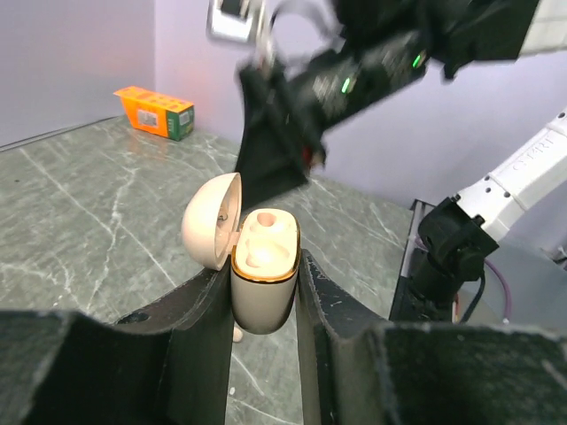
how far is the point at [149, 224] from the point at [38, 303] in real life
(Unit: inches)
Approximately 7.2 inches.
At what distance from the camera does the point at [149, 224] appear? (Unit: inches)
The camera is 21.1 inches from the point at [149, 224].
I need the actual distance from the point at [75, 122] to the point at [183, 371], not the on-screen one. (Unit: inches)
Close to 33.2 inches.
